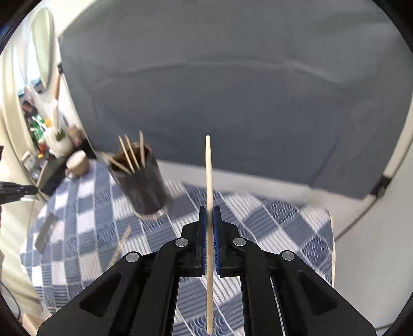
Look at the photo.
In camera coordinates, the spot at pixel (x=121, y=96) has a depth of 15 inches.
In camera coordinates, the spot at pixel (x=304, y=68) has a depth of 8 inches.
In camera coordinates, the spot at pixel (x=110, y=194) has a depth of 17 inches.
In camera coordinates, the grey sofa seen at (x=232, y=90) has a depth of 12 inches.
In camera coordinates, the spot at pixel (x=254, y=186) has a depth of 18 inches.
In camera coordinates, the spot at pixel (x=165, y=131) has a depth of 17 inches.
